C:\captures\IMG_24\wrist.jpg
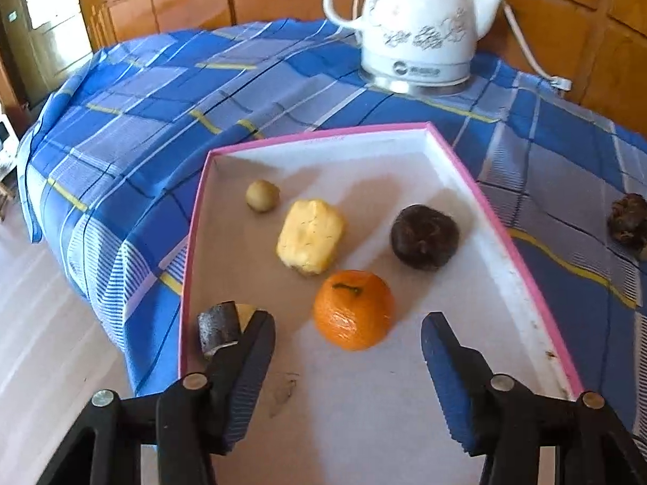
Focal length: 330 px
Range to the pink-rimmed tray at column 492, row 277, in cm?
19.4 centimeters.
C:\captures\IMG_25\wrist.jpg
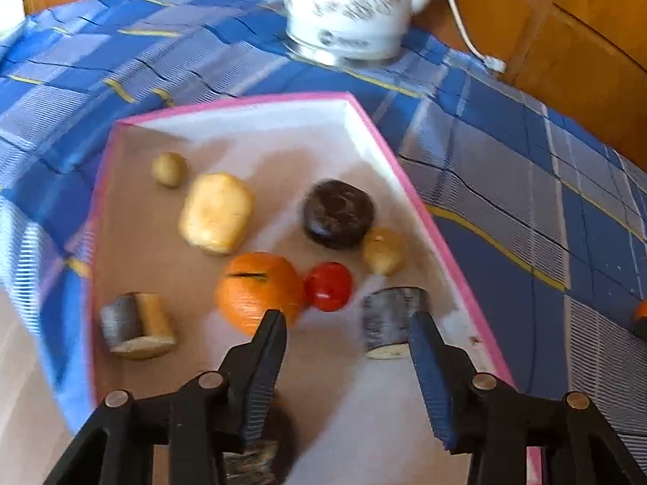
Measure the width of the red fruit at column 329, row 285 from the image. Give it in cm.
2.4 centimeters.
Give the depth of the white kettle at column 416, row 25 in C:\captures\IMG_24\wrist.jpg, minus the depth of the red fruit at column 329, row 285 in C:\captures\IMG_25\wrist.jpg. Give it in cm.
14.8 centimeters.
